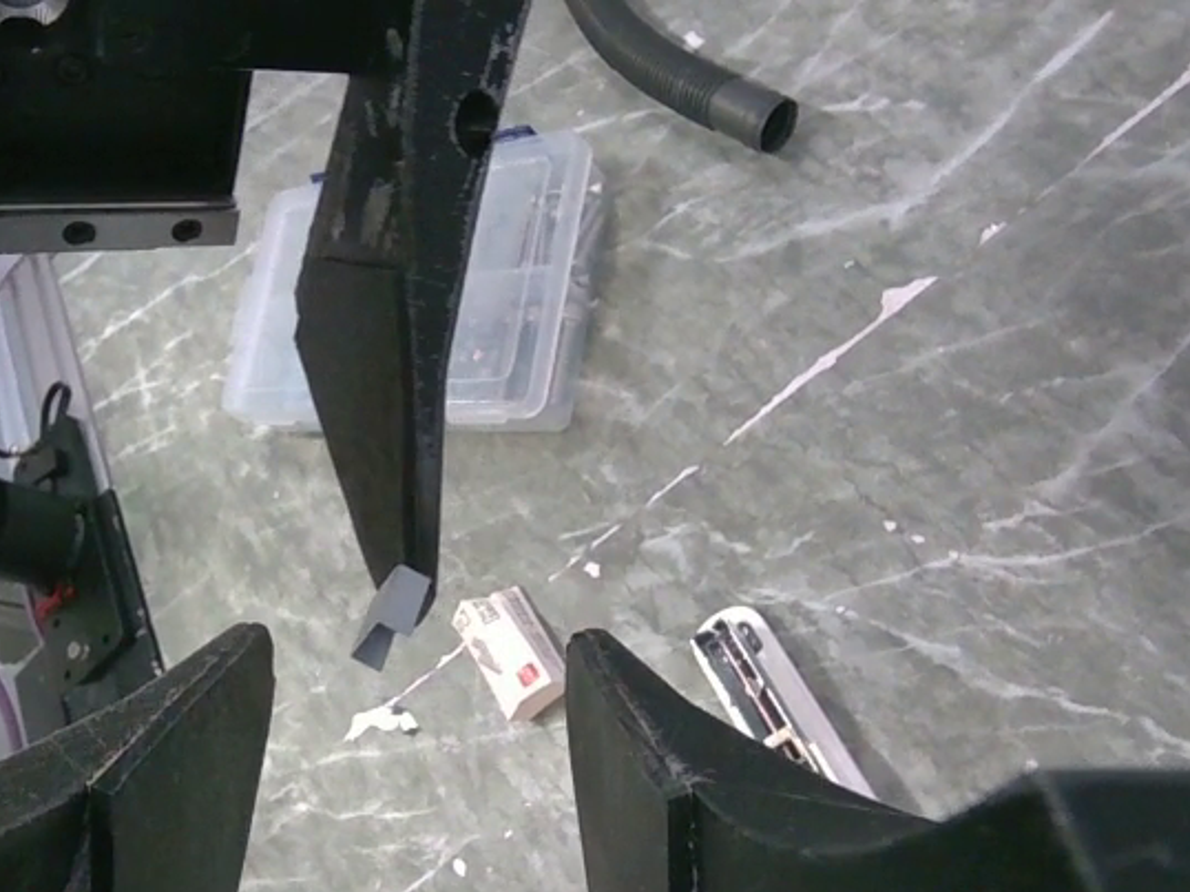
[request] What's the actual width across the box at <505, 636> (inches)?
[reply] 1.3 in
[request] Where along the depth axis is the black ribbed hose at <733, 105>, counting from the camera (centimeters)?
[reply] 40.8 cm
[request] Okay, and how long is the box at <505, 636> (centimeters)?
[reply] 5.5 cm
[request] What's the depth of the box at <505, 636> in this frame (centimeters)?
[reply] 41.1 cm
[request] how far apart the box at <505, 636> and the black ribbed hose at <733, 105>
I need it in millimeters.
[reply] 247 mm
